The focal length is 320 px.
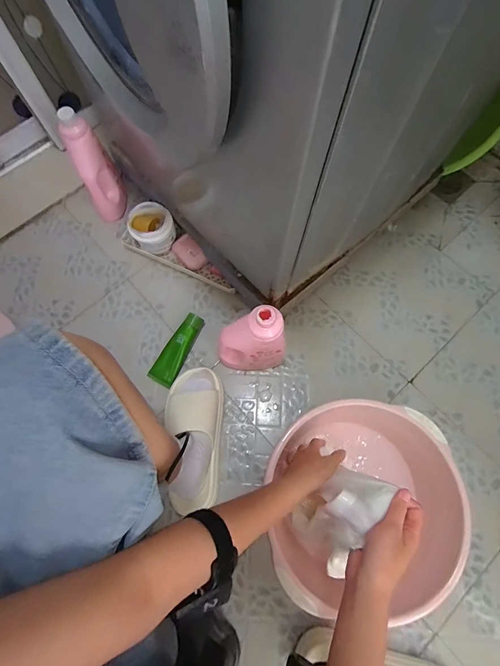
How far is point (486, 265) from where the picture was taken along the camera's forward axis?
773mm

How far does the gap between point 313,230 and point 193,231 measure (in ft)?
1.208

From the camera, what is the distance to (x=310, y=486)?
436 millimetres

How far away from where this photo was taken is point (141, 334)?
72.7 cm

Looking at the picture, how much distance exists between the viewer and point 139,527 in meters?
0.296

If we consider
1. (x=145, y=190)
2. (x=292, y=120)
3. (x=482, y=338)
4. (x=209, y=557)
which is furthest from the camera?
(x=145, y=190)

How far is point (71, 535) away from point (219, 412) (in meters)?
0.402

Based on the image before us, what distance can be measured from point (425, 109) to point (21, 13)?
0.820m

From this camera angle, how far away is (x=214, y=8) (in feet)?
0.689

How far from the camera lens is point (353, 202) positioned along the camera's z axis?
0.464 metres

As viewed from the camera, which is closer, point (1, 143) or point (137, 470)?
point (137, 470)

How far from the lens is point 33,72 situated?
72.7 centimetres

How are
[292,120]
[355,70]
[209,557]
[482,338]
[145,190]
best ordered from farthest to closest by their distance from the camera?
1. [145,190]
2. [482,338]
3. [209,557]
4. [292,120]
5. [355,70]

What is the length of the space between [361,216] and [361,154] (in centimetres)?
19.0

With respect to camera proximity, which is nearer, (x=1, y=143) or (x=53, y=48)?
(x=53, y=48)

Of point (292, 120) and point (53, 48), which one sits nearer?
point (292, 120)

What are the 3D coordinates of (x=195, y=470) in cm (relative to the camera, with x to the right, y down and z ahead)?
(-8.7, 21.8, 51.5)

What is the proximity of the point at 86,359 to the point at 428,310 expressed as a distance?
727mm

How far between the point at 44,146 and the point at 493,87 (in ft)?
3.259

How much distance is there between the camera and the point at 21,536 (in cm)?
22.4

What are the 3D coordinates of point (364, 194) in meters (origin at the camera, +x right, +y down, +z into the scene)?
(0.166, -0.201, 0.471)

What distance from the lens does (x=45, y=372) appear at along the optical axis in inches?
8.58

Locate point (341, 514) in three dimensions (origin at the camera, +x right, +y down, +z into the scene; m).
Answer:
(0.114, 0.224, 0.402)
